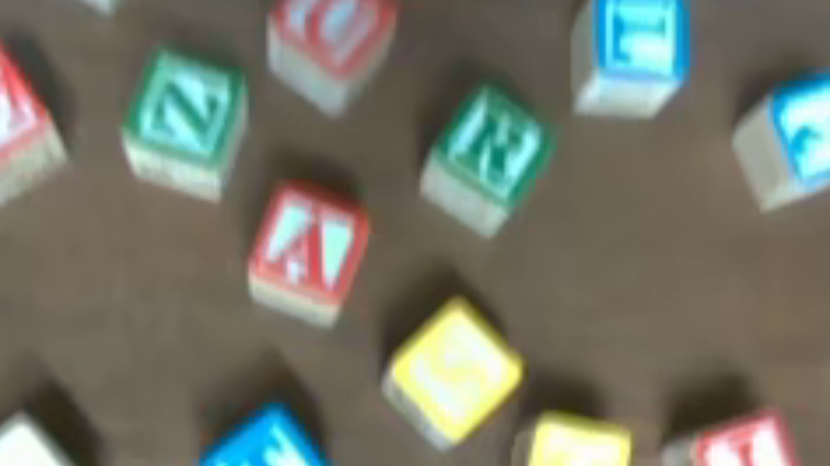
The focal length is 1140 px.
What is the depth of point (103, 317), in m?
0.358
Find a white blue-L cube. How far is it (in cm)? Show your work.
Pixel: (628, 33)
Edges: (572, 49), (688, 49)
Apparent span = 688 - 572 = 116 px
Real span: about 3.7 cm
Depth = focal length * real span / apparent span = 1140 * 3.7 / 116 = 36.4 cm
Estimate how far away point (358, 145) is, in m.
0.379
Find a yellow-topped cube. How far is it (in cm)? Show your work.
Pixel: (450, 376)
Edges: (410, 416), (492, 334)
Apparent span = sqrt((492 - 410)^2 + (416 - 334)^2) = 116 px
Real span: about 3.5 cm
Depth = focal length * real span / apparent span = 1140 * 3.5 / 116 = 34.4 cm
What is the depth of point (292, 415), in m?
0.362
